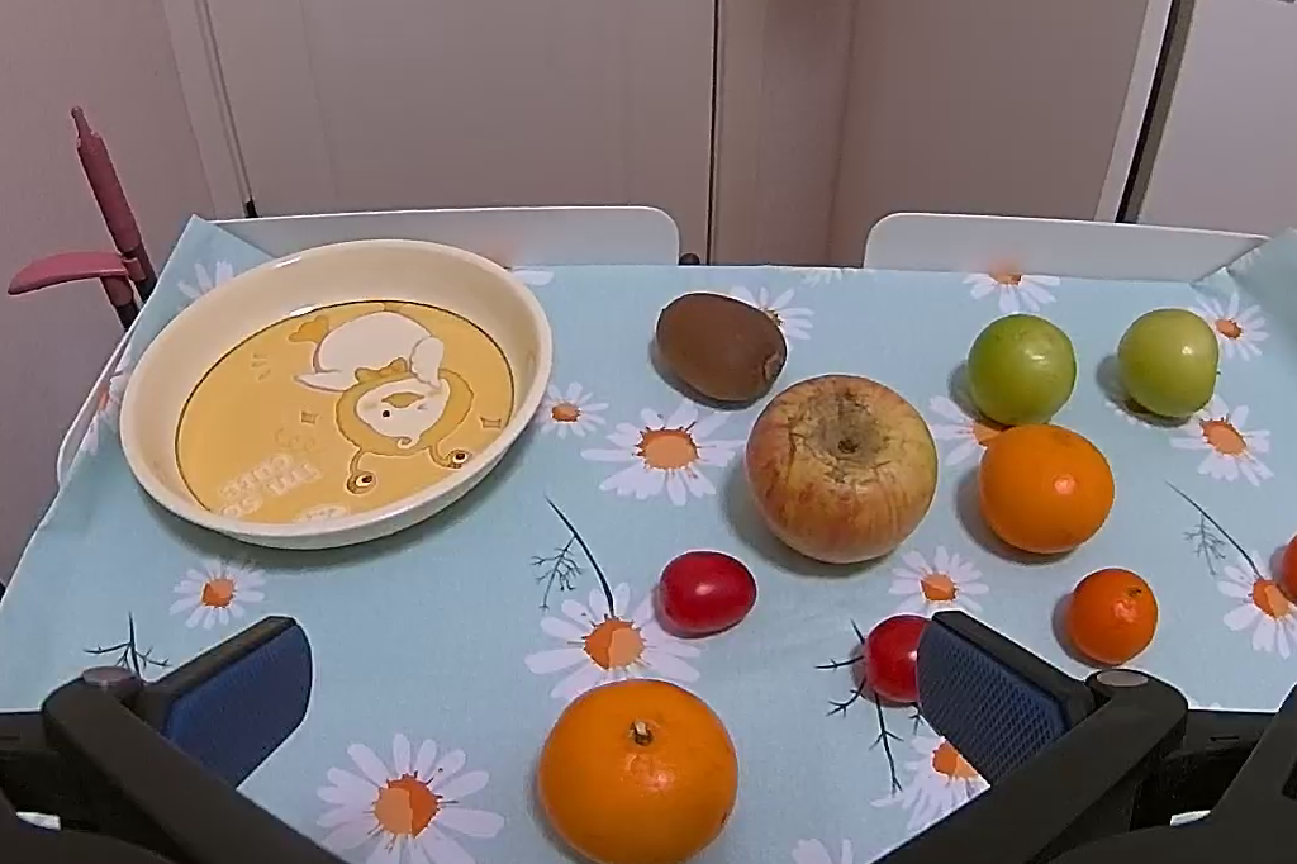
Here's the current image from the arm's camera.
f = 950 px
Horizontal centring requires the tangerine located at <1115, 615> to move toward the left.
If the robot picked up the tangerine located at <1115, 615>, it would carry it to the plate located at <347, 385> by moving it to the left in the frame.
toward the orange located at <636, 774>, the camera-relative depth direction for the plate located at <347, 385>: closer
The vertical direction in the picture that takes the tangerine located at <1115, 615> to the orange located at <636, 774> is down.
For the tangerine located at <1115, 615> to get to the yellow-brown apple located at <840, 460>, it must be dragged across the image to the left.
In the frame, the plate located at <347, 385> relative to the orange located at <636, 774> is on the left.
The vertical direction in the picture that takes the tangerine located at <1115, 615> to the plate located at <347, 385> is up.
